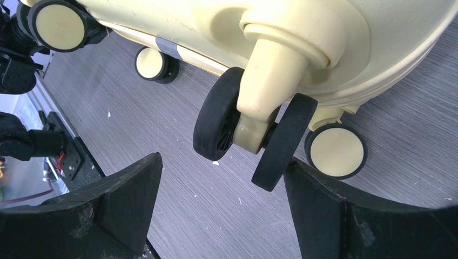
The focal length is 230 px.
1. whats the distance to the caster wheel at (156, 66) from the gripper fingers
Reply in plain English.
Distance from the claw tips to the caster wheel at (156, 66) is estimated at 10.2 in.
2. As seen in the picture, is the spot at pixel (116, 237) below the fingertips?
Yes.
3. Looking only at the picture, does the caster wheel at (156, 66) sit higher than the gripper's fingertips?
Yes.
